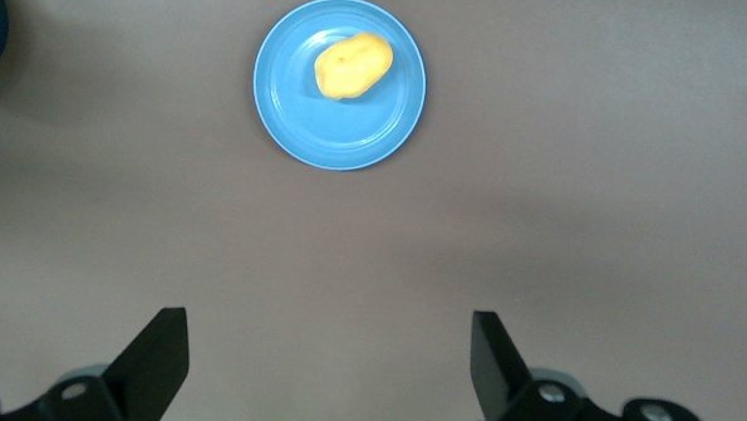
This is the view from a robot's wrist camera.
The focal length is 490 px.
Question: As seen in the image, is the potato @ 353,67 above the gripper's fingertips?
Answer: Yes.

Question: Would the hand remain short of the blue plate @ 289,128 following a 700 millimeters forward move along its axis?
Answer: No.

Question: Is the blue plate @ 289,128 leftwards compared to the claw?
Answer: Yes.

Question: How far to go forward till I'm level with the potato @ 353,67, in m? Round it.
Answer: About 0.37 meters along the axis.

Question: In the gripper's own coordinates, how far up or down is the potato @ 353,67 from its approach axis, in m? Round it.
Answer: The gripper should go 0.10 meters up.

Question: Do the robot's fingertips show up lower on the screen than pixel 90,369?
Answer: No.

